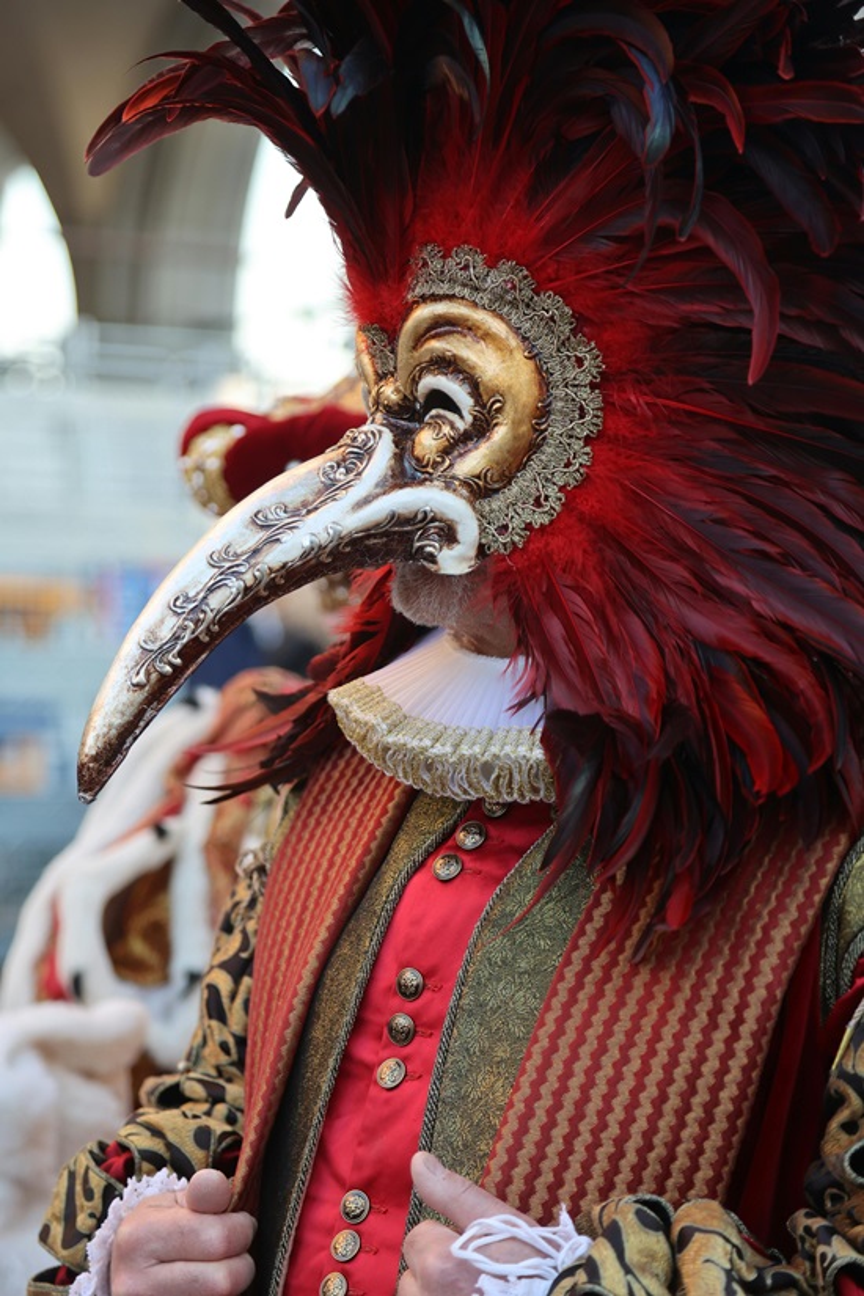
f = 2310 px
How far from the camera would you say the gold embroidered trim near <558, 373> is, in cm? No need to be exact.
about 136 centimetres
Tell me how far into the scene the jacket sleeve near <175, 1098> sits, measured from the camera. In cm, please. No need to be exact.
about 155 centimetres
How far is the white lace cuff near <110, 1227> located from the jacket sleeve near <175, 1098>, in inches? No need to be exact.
about 5 inches
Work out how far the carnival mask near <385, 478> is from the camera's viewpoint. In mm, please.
about 1371 millimetres
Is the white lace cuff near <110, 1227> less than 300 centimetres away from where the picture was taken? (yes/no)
yes
